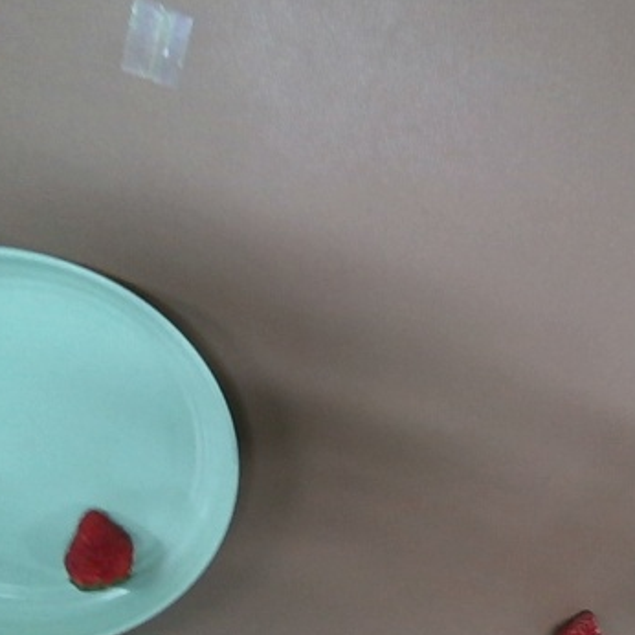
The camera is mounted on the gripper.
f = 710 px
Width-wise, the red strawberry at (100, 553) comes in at 2.9 centimeters.
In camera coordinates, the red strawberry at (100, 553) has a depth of 33.6 centimeters.
